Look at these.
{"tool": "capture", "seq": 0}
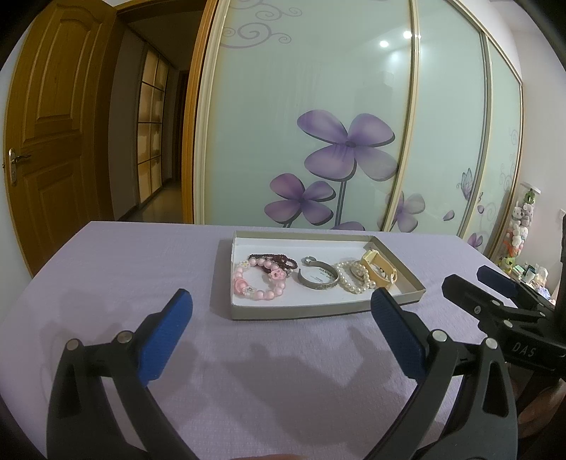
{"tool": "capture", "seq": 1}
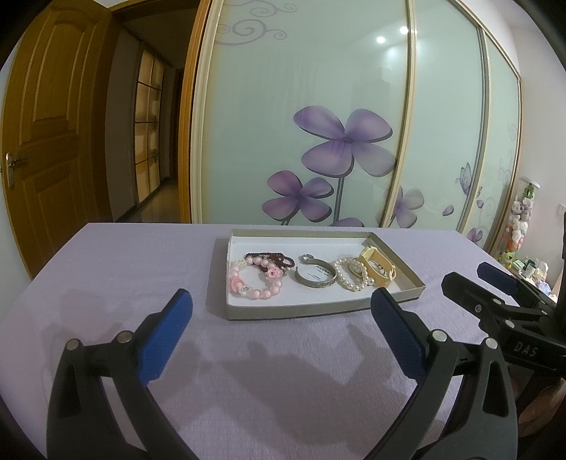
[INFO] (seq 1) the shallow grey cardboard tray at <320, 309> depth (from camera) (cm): 25
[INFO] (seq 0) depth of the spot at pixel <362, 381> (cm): 17
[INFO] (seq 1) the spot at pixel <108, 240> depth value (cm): 33
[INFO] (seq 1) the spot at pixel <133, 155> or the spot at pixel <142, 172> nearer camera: spot at pixel <133, 155>
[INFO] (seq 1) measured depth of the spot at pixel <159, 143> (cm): 289
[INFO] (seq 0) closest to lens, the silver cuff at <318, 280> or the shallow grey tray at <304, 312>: shallow grey tray
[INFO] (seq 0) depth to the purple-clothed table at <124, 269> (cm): 28
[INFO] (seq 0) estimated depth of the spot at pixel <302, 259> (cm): 38
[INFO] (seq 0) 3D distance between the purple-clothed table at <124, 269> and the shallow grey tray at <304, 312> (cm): 28
